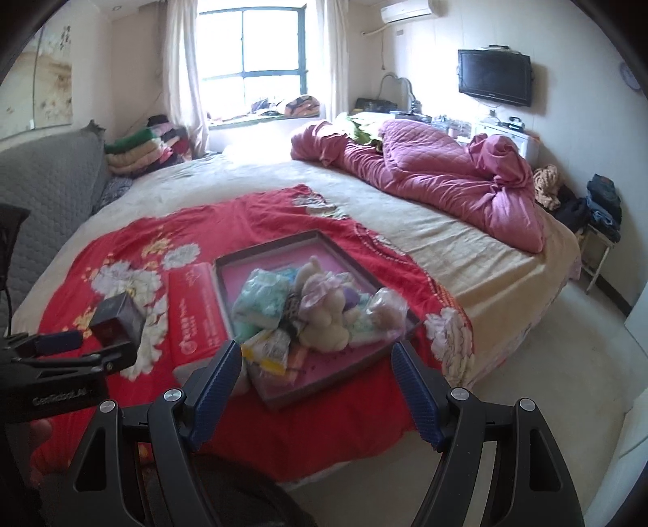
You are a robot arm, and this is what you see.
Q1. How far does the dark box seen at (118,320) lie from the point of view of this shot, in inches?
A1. 11.4 inches.

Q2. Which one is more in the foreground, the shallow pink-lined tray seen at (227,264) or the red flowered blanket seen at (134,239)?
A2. The shallow pink-lined tray.

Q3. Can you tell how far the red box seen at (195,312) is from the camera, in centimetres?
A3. 26.8 centimetres.

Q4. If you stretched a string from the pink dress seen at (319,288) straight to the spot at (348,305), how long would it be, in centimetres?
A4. 5.0 centimetres.

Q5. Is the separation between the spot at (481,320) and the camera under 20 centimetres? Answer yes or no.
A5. No.

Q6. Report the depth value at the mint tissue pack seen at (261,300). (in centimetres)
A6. 27.8 centimetres.

